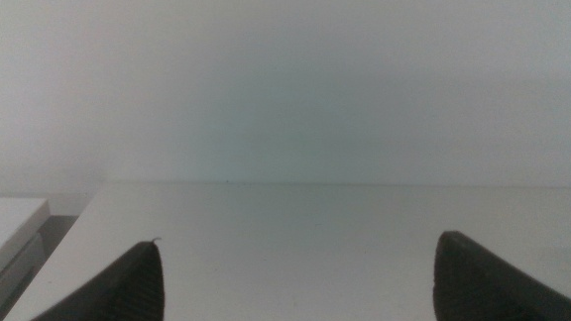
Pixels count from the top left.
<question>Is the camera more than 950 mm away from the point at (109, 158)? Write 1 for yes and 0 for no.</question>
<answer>0</answer>
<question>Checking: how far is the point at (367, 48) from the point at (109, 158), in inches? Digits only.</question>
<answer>15.6</answer>
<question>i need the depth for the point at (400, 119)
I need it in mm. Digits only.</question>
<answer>645</answer>
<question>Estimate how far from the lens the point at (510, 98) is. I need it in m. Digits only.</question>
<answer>0.638</answer>
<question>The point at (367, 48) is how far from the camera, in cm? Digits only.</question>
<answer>60.5</answer>
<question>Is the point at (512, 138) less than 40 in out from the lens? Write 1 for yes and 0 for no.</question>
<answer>1</answer>
